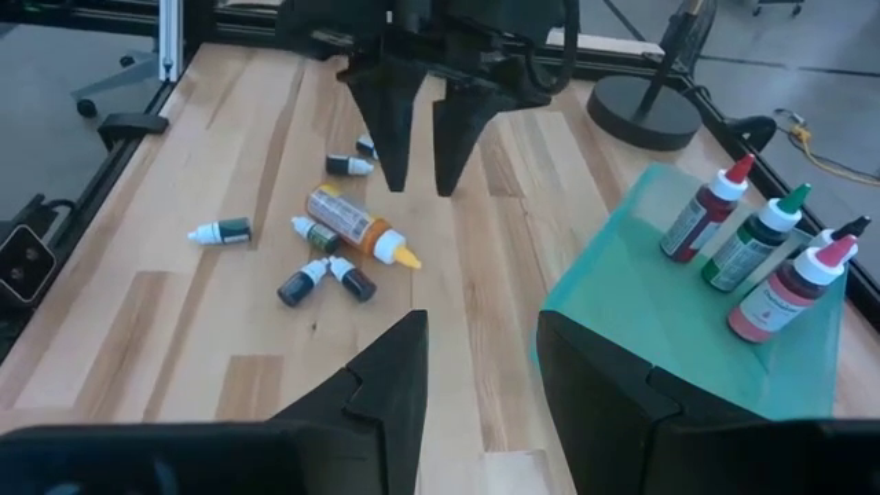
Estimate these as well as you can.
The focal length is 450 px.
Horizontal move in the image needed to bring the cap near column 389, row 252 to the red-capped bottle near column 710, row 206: right.
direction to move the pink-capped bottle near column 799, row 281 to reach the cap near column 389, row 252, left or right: left
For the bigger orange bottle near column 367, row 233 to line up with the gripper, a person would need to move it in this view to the right.
